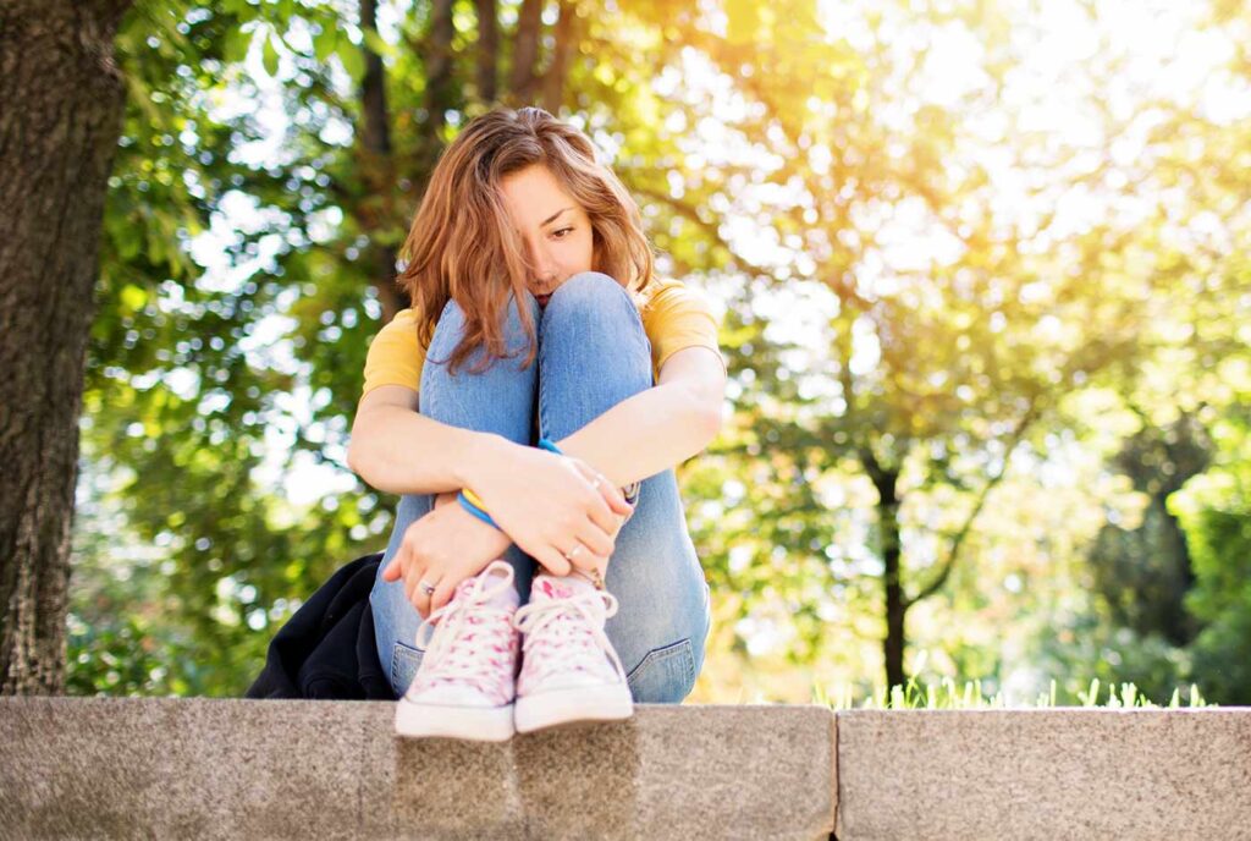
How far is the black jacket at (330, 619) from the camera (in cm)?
203.5
